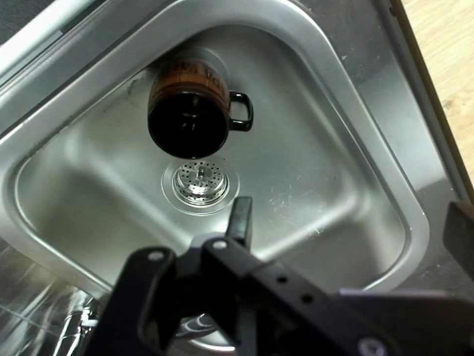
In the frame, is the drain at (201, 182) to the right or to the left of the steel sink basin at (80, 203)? right
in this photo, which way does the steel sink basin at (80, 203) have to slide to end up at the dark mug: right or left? right
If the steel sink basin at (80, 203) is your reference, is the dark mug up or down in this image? up
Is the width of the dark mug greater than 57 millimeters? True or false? true
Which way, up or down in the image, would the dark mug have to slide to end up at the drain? down
